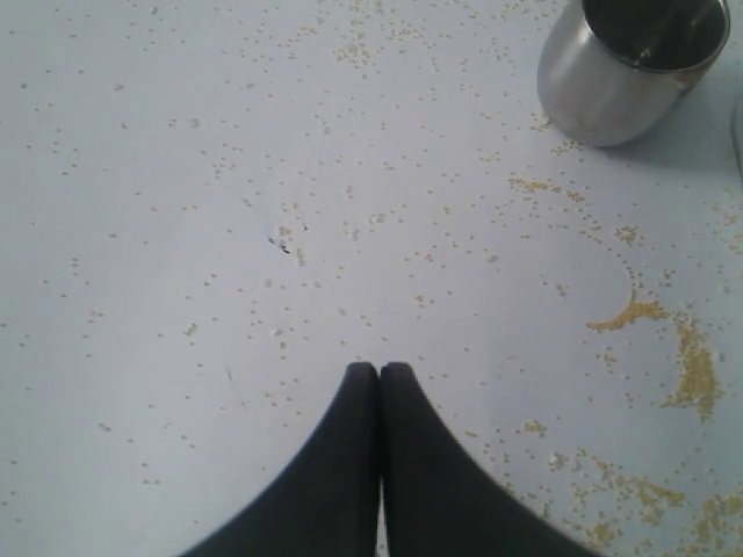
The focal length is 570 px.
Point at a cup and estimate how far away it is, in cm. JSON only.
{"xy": [621, 69], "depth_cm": 25.1}
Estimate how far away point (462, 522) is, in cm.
6.5
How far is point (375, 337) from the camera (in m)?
0.28
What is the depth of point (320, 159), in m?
0.31
